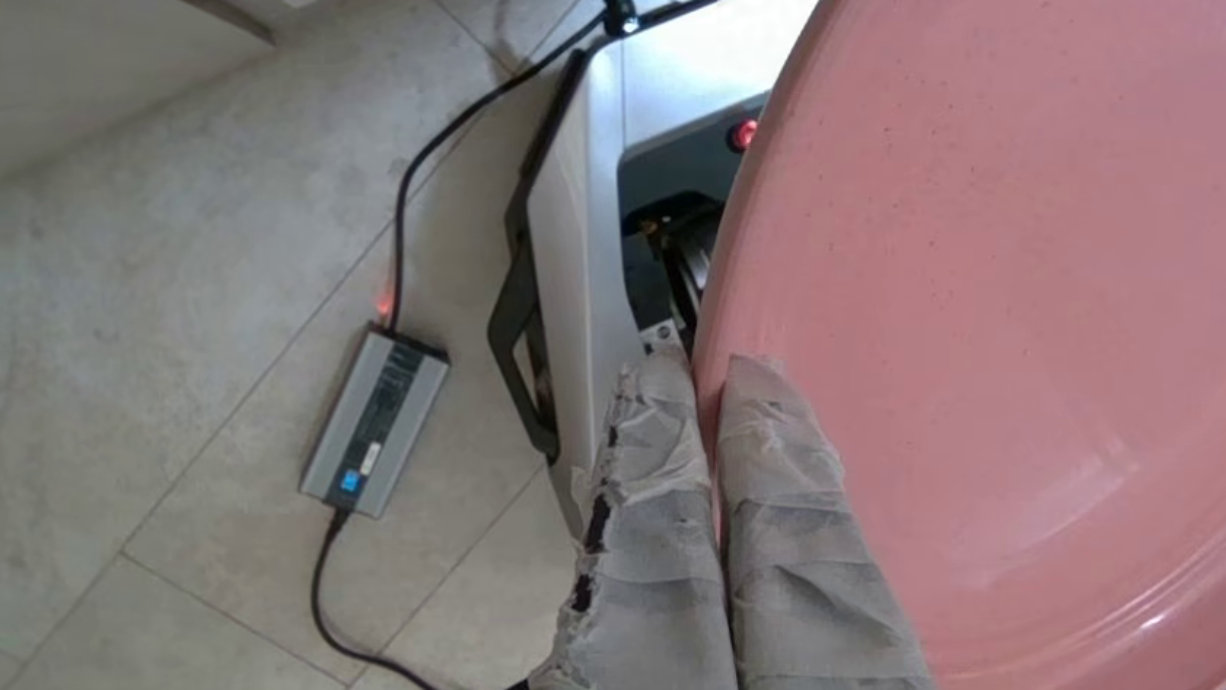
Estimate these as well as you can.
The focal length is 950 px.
Prompt: How wide must the gripper open to fit around the small grey box at pixel x=394, y=381, in centimetres?
Response: about 9.8 cm

Prompt: I'd like the real length of the small grey box at pixel x=394, y=381, please. [centimetres]
Response: about 21.7 cm

